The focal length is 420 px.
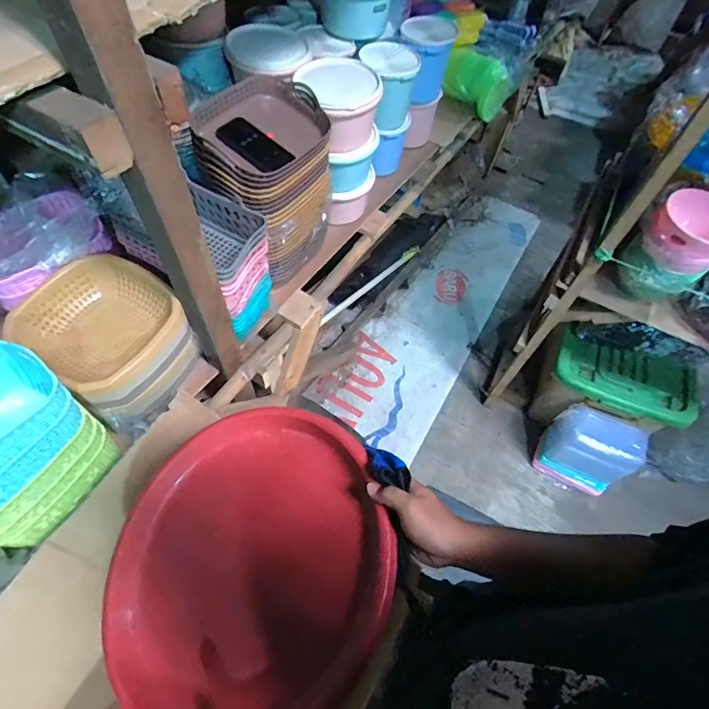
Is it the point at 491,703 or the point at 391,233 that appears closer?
the point at 491,703

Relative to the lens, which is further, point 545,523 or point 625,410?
point 545,523

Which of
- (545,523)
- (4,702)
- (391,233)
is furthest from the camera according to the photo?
(391,233)

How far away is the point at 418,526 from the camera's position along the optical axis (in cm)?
44.7

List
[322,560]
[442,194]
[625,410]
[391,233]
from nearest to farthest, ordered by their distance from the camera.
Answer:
[322,560] → [625,410] → [391,233] → [442,194]

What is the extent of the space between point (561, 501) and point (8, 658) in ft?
4.67

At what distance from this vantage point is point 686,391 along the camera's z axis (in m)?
1.37

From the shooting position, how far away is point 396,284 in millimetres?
1789

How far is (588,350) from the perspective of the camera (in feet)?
4.32

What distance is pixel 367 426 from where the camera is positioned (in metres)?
1.51

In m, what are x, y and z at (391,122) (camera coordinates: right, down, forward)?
(0.096, -0.603, 1.103)

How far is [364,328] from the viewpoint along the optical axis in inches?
66.25

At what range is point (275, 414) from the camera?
1.982 ft

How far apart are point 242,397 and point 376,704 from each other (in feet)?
2.54

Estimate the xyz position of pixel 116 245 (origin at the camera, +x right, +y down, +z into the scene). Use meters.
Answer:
(-0.465, -0.213, 0.829)

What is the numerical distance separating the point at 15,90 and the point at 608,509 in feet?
5.49

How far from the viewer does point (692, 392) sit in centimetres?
135.7

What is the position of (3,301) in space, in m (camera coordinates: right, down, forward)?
(-0.628, -0.095, 0.758)

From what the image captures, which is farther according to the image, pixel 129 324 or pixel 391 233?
pixel 391 233

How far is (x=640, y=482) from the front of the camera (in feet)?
4.56

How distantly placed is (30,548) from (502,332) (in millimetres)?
1568

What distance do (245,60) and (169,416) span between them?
2.681ft

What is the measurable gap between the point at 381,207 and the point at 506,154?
1.38 meters
